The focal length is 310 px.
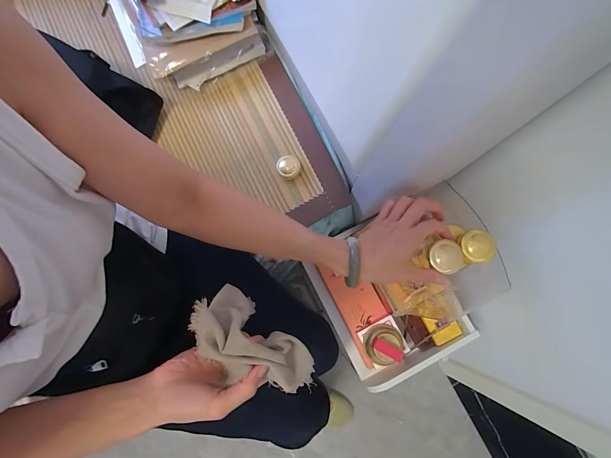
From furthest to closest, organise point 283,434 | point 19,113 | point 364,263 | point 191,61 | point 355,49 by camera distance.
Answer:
point 355,49
point 191,61
point 283,434
point 364,263
point 19,113

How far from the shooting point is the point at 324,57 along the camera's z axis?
74.3 cm

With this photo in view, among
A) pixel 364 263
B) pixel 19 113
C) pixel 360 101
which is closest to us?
pixel 19 113

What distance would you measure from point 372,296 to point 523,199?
1.140 ft

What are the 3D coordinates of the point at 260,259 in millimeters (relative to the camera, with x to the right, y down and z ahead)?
(-89, 60, 613)

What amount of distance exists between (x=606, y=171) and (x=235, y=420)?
0.643 m

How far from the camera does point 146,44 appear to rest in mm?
581

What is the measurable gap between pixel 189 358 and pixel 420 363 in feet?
1.615

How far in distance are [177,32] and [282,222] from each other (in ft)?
1.464

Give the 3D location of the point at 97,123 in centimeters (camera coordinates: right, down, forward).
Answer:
(-16.5, -8.3, 24.4)

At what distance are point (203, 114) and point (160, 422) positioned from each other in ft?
1.842

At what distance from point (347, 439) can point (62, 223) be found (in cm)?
102.4

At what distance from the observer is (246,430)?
0.511 m

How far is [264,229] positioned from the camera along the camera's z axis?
0.376 metres

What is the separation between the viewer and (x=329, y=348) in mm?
578

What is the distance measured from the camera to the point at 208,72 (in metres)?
0.638

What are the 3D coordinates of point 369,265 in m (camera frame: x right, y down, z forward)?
(0.079, 0.045, 0.380)

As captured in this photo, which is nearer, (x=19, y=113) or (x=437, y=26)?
(x=19, y=113)

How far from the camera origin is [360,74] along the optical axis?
723mm

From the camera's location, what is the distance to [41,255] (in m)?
0.237

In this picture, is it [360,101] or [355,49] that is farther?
[360,101]

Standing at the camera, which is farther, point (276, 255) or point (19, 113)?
point (276, 255)

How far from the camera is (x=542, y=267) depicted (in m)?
0.545
